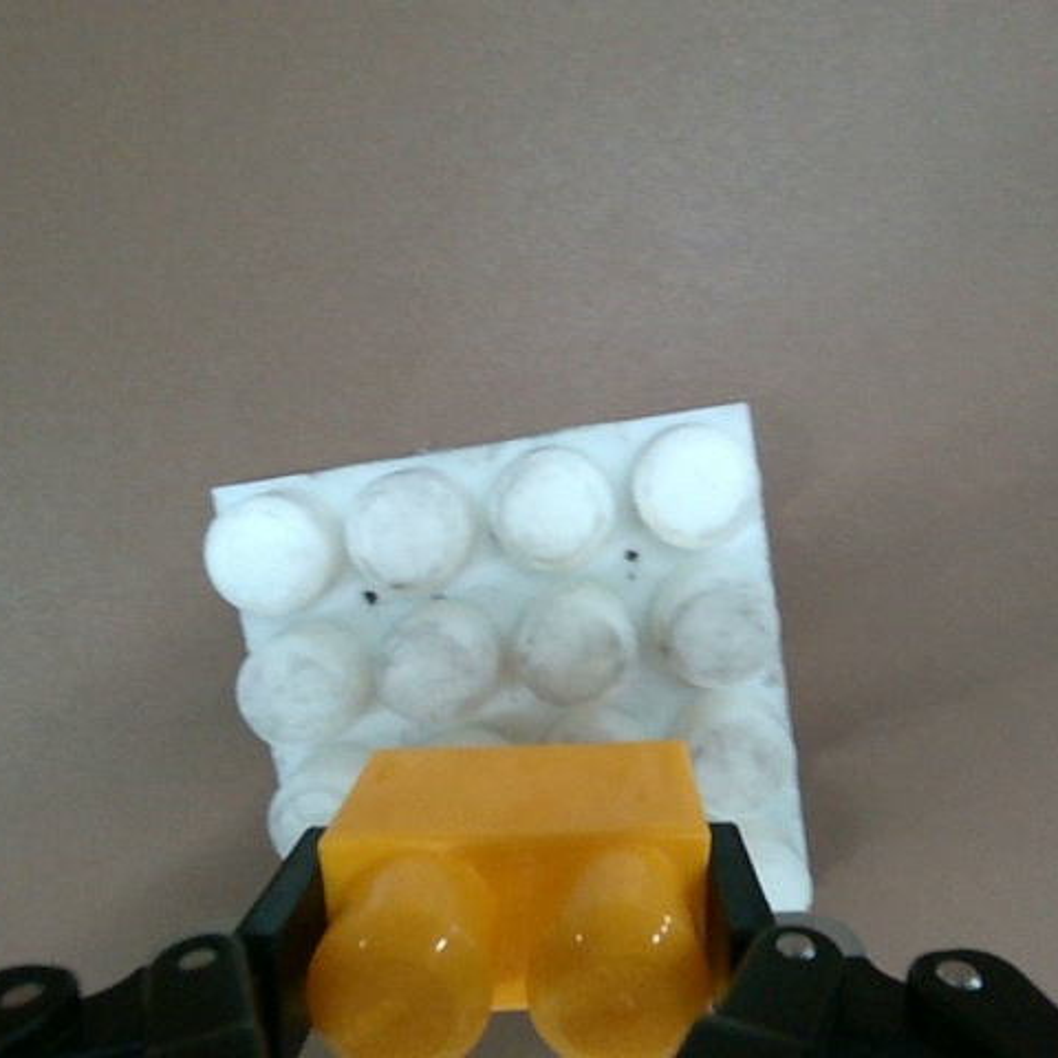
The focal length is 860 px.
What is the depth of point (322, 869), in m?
0.136
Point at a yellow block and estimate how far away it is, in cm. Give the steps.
Pixel: (516, 884)
Edges: (515, 748), (515, 1010)
Size in pixels = 1010 - 748 = 262 px
Physical size ~ 4.4 cm
Depth = focal length * physical size / size in pixels = 860 * 4.4 / 262 = 14.4 cm
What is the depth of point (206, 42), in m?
0.189
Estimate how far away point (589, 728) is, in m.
0.187
